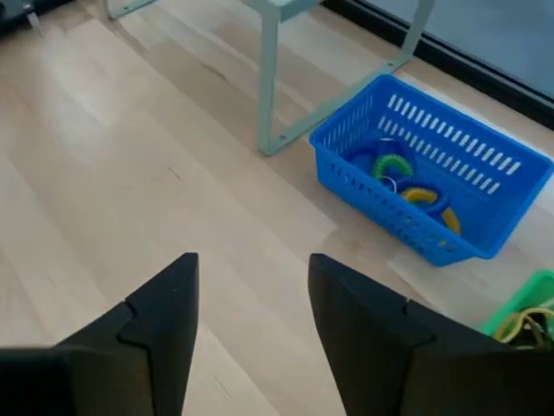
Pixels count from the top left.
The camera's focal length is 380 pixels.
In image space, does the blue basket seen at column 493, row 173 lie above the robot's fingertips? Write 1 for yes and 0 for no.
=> 1.
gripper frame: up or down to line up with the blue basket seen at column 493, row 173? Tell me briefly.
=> Go down.
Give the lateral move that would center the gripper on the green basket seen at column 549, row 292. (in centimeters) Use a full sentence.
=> The horizontal offset in the image from the tool tip to the green basket seen at column 549, row 292 is 19.9 cm right.
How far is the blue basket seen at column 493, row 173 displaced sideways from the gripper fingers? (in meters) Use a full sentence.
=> Compared with the fingertips, the blue basket seen at column 493, row 173 sits off to the side by 0.218 m right.
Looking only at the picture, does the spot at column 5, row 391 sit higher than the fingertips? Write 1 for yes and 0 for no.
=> 0.
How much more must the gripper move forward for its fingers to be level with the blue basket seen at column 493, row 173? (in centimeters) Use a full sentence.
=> The approach-axis offset between the TCP and the blue basket seen at column 493, row 173 is 20.9 cm.
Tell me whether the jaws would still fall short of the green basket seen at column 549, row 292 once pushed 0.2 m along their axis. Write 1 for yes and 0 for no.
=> 0
